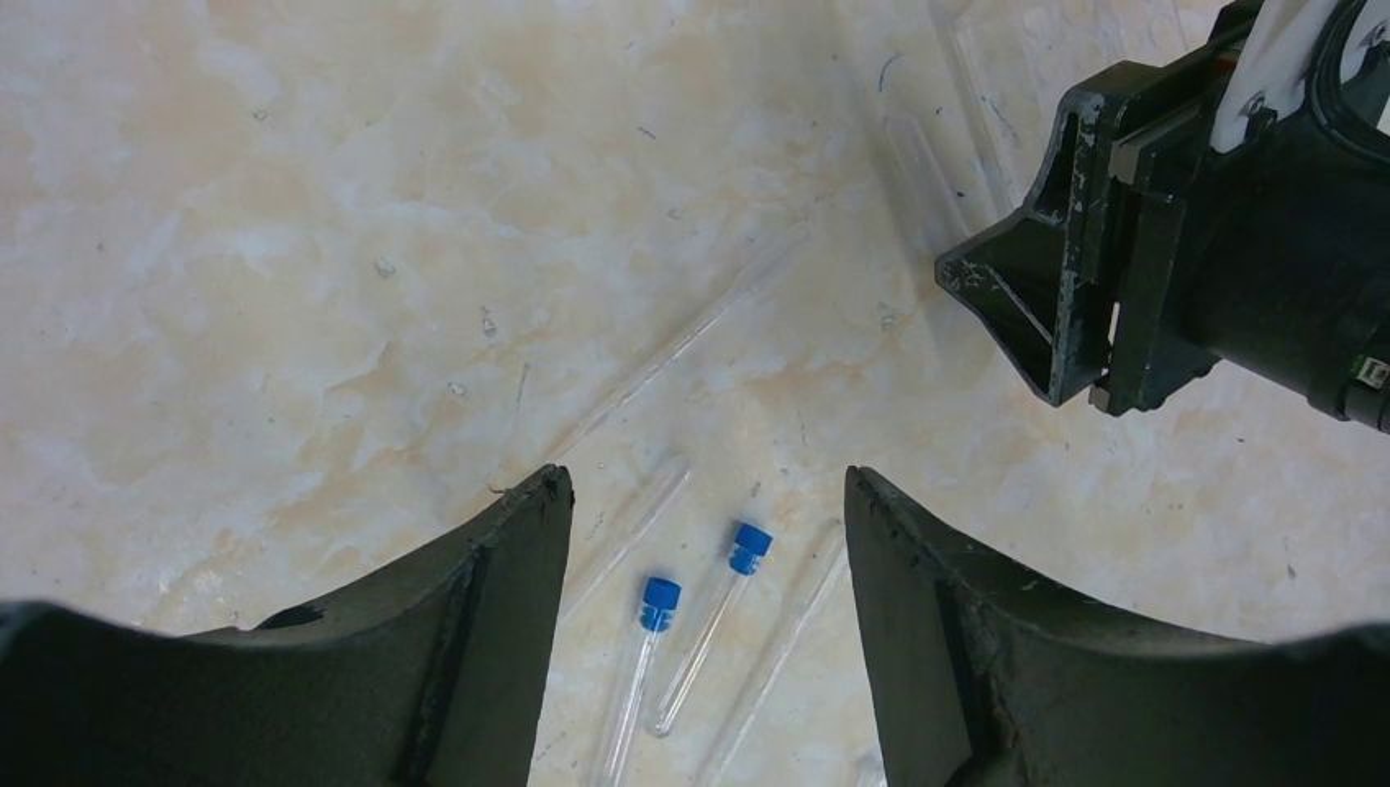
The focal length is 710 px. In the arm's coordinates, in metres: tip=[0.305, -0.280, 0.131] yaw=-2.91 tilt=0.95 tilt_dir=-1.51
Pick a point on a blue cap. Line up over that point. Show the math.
Blue cap: pixel (663, 591)
Going straight down, the gripper lands at: (635, 463)
Offset right in the image ≈ 0.009 m
Offset up in the image ≈ -0.045 m
Image right, in the arm's axes = (cos(yaw), sin(yaw)) = (cos(-2.91), sin(-2.91)) = (-0.973, -0.230)
Image up, in the arm's axes = (-sin(yaw), cos(yaw)) = (0.230, -0.973)
Move = offset right × image right + offset up × image up = 0.009 × (-0.973, -0.230) + (-0.045) × (0.230, -0.973) = (-0.019, 0.042) m
Target = tip + move = (0.305, -0.280) + (-0.019, 0.042) = (0.286, -0.238) m
Distance to move = √((-0.019)² + 0.042²) = 0.046 m
Lined up before moving (within 0.02 m)? 0.046 ≥ 0.02, so no
